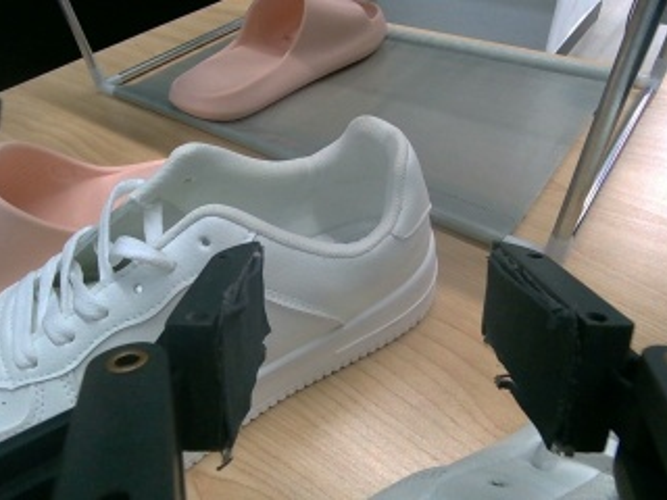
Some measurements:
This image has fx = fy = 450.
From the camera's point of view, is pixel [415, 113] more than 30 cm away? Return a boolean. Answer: True
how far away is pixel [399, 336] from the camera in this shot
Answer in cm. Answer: Its depth is about 24.1 cm.
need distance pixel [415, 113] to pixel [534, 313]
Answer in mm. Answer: About 344 mm apart.
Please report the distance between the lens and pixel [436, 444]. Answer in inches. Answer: The depth is 8.0 in.
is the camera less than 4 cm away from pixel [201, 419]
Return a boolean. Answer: False
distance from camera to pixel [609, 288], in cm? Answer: The depth is 25.5 cm.
